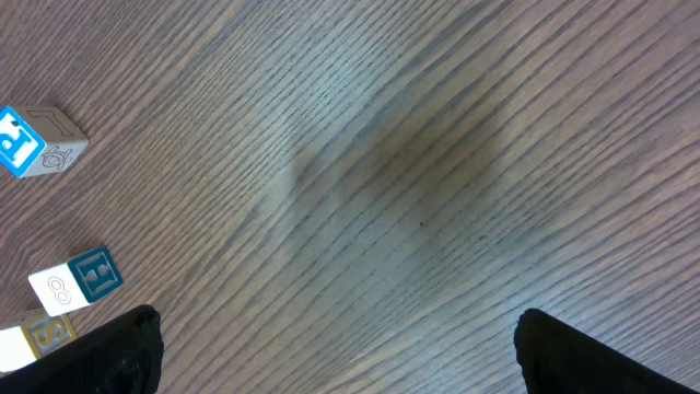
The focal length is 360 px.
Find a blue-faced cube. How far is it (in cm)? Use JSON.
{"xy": [42, 140], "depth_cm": 20.3}
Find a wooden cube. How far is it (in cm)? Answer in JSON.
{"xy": [37, 333], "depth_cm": 24.0}
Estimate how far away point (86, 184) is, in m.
0.235
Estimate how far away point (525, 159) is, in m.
0.199
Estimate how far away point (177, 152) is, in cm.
22.3
